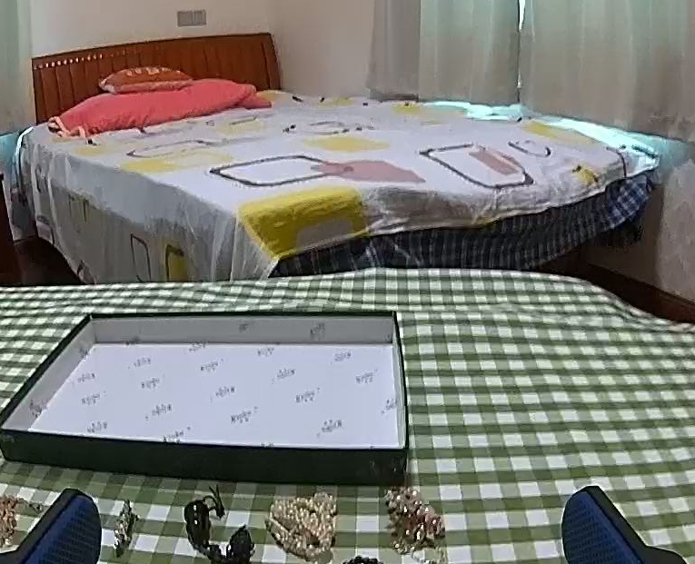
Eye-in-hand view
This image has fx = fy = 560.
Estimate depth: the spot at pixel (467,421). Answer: Around 44 centimetres
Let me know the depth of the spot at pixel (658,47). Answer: Around 143 centimetres
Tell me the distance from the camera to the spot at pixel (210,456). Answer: Around 37 centimetres
